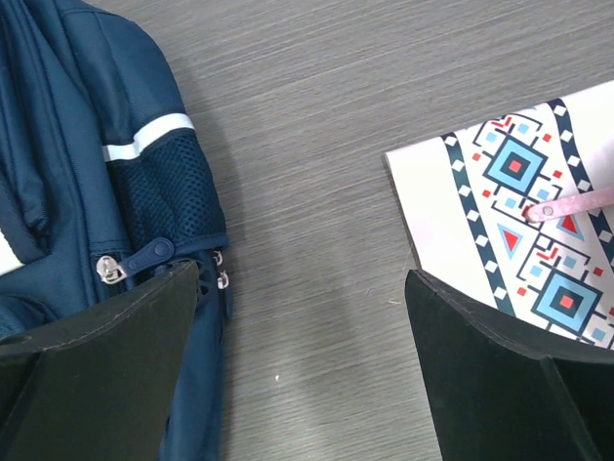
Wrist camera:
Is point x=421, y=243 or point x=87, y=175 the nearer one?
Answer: Point x=87, y=175.
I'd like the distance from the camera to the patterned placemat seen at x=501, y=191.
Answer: 0.263 metres.
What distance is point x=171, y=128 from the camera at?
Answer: 0.229 metres.
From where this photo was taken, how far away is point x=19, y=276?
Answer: 0.187 metres.
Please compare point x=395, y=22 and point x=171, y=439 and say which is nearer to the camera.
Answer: Point x=171, y=439.
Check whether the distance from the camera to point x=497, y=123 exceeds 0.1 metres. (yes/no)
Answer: Yes.
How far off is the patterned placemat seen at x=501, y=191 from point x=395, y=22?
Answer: 0.155 metres.
